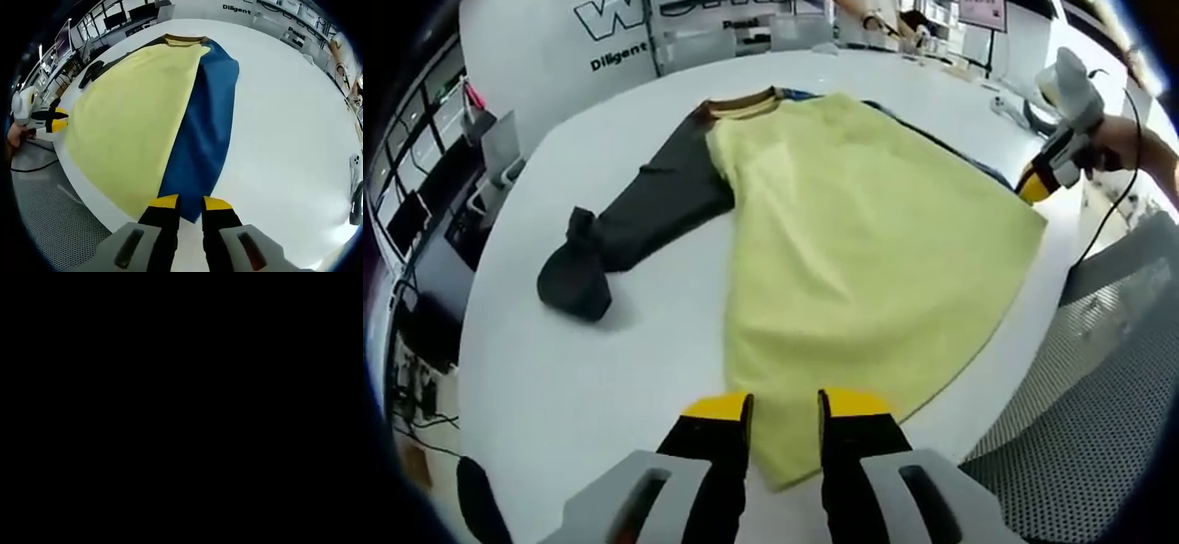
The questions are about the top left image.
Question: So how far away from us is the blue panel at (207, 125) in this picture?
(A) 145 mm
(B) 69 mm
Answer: A

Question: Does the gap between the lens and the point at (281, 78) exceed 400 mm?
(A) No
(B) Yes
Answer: A

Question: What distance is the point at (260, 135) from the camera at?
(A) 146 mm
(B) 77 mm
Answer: A

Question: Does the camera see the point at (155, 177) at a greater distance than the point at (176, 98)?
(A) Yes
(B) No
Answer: B

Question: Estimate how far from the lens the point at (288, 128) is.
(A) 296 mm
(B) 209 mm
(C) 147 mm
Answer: C

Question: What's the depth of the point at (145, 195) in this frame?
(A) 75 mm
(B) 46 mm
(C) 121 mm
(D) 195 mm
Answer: C

